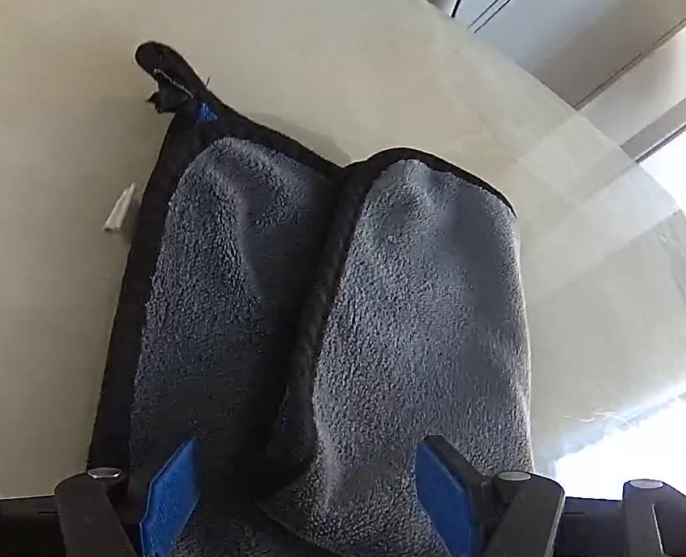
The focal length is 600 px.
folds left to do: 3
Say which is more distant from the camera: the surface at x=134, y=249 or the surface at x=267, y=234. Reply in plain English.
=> My answer is the surface at x=267, y=234.
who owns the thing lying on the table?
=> Can't tell who owns it from the photo.
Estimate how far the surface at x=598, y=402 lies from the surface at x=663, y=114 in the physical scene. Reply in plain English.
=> Roughly 112.6cm.
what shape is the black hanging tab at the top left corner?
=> a narrow loop
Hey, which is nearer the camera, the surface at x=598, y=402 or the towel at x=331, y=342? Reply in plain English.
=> I'd say the towel at x=331, y=342.
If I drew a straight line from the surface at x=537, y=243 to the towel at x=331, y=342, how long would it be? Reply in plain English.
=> Around 22.2cm.
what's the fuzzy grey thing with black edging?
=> a folded towel
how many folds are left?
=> 3 folds
